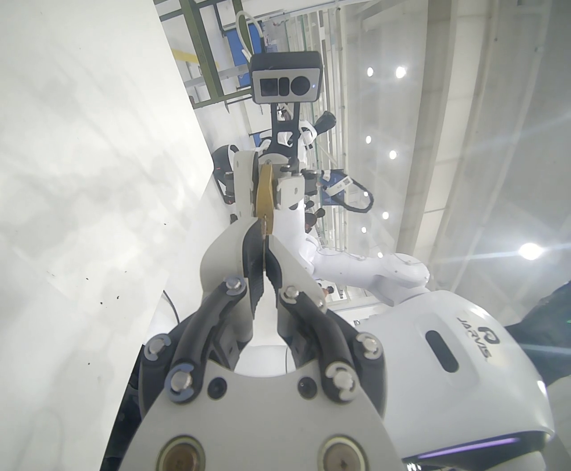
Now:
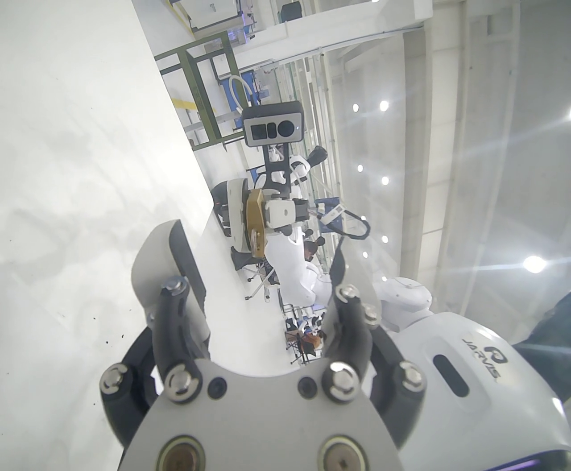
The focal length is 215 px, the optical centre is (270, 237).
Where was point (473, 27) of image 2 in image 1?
out of view
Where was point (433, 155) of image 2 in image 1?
[445, 131]
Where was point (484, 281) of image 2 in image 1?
[478, 264]
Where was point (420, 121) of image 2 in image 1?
[437, 93]
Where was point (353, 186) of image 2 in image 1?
[359, 159]
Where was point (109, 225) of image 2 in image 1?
[102, 183]
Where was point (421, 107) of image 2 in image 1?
[440, 77]
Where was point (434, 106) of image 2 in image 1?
[453, 77]
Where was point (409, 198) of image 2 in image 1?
[415, 175]
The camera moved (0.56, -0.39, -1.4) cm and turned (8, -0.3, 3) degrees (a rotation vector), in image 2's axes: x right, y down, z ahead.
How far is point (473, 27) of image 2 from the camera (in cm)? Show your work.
In image 1: out of view, so can't triangulate
Depth by eye ≈ 279.9 cm
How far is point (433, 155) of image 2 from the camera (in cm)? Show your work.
In image 1: (445, 131)
Lens distortion: too large to triangulate
Depth by eye ≈ 393.1 cm
